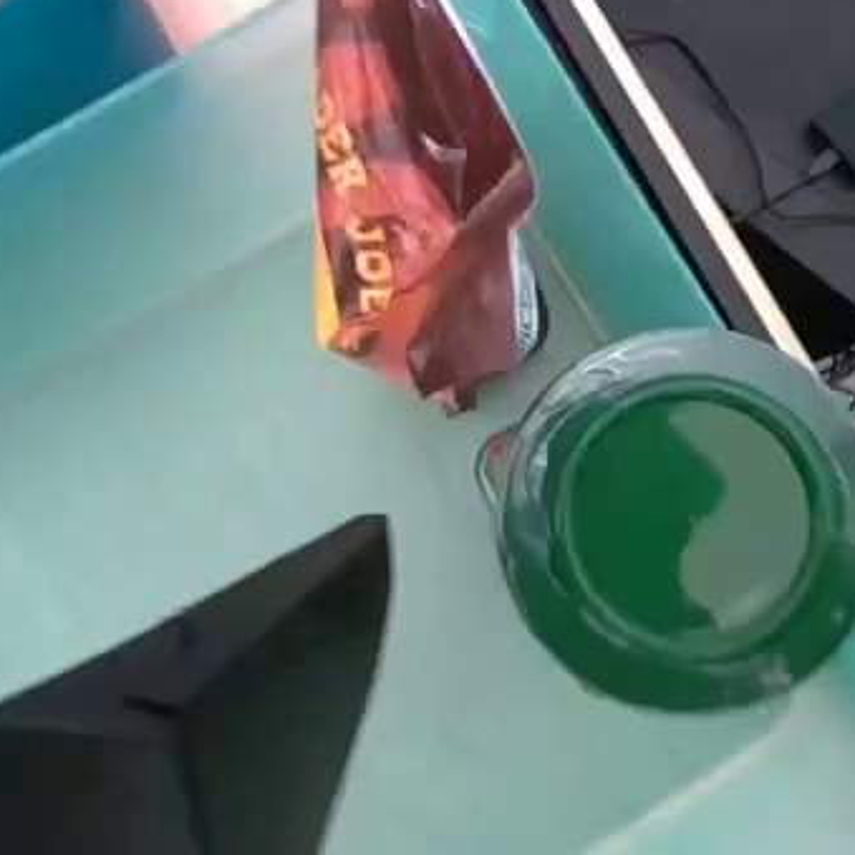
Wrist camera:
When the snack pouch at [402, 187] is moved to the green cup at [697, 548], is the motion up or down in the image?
down
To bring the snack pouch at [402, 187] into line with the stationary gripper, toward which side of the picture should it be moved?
right
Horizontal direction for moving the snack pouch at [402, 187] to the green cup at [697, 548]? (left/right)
right
